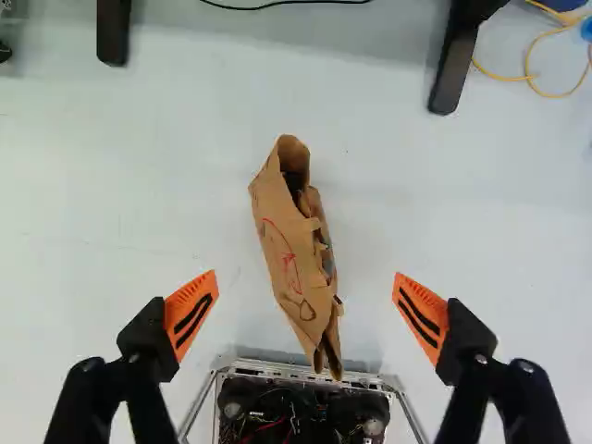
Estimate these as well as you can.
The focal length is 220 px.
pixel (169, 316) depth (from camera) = 12.5 centimeters
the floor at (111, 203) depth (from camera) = 65.4 centimeters
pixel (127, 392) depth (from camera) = 8.9 centimeters
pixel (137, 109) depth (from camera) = 60.8 centimeters
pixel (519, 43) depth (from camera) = 56.3 centimeters
